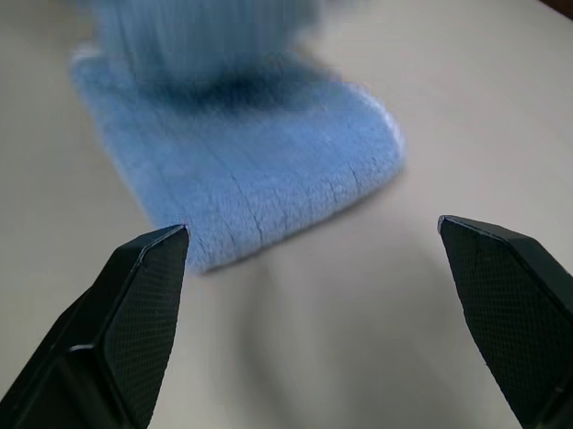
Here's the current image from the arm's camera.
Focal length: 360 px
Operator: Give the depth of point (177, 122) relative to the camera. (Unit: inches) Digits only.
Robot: 7.1
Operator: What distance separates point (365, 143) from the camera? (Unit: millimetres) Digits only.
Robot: 189
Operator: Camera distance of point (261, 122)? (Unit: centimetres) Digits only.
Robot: 19.0
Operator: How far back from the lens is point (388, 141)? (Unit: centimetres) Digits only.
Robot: 19.5
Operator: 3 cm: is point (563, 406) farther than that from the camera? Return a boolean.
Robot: True
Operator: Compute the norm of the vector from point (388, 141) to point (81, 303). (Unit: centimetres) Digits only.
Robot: 17.0
